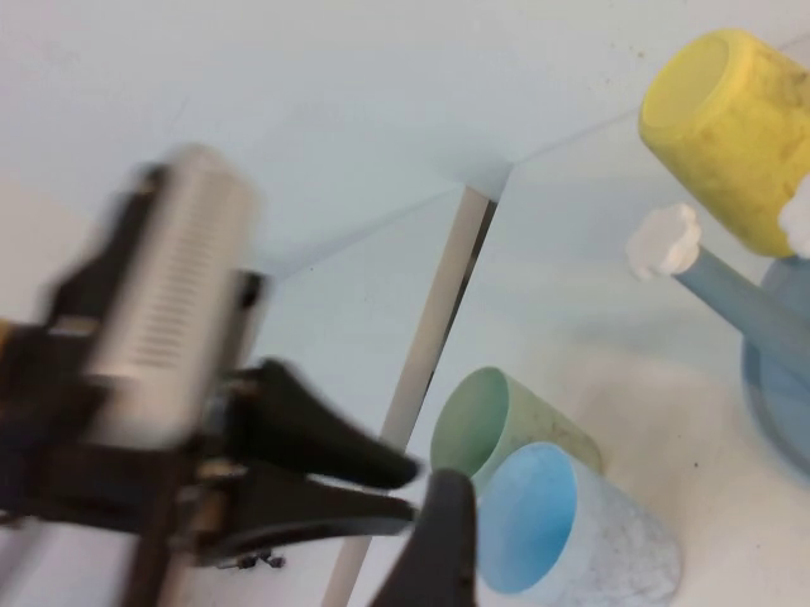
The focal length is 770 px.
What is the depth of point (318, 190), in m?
0.775
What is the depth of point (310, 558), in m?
0.611
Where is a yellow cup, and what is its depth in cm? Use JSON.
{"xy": [734, 127], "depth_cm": 29.9}
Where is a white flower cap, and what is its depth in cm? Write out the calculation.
Pixel: (665, 242)
Opposite edges: (627, 252), (701, 232)
Size in the image = √((701 - 627)² + (252 - 232)²) = 77 px
Actual size ≈ 2.6 cm
Depth = focal length · actual size / size in the image = 770 · 2.6 / 77 = 26.0 cm
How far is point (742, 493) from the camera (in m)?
0.369
